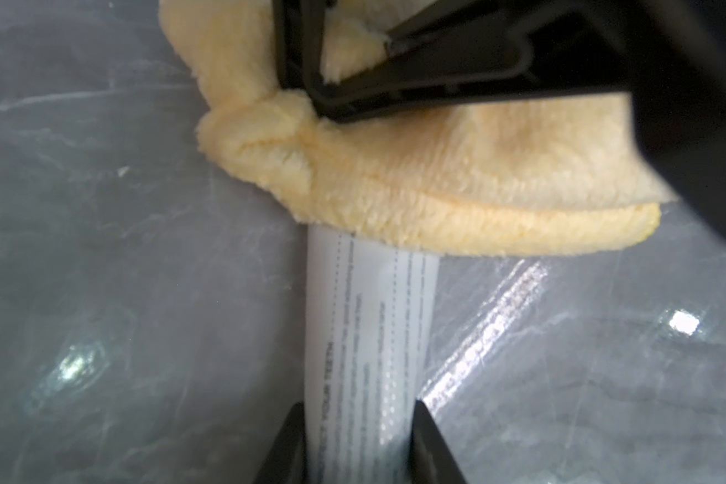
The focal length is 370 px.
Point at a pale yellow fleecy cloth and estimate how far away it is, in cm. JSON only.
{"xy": [528, 178], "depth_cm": 8.4}
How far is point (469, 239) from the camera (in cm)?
9.1
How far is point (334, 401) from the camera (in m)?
0.081
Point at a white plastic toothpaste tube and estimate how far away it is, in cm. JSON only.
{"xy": [369, 295], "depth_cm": 8.6}
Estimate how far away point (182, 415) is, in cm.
9.5
